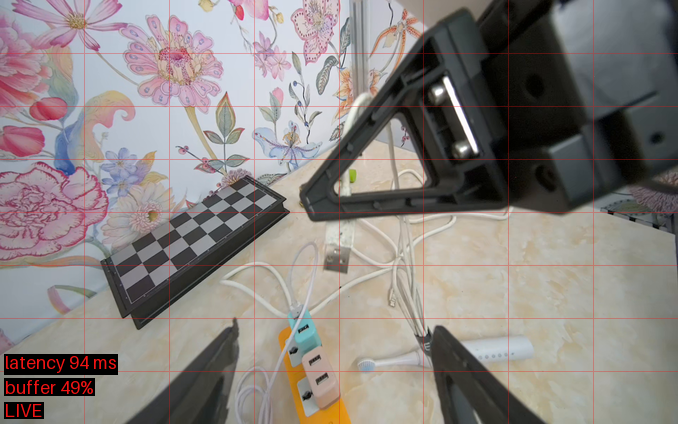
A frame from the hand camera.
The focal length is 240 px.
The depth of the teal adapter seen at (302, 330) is 270 mm.
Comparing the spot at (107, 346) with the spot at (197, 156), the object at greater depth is the spot at (197, 156).
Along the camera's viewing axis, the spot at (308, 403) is 257 mm out.
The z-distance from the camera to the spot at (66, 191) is 374 mm.
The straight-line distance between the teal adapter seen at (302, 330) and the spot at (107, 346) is 324 mm.
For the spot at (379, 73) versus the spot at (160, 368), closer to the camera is the spot at (160, 368).
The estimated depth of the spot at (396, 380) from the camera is 290 mm.
